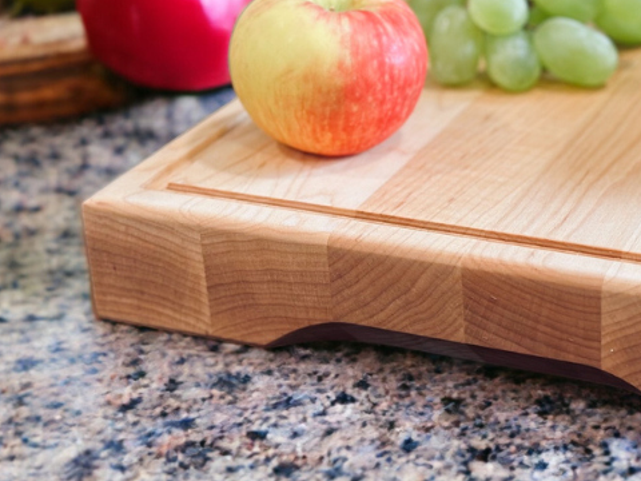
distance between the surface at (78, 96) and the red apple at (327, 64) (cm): 20.0
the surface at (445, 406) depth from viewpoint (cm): 65.9
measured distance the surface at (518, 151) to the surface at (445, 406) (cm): 11.3
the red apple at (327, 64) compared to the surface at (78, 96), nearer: red apple at (327, 64)
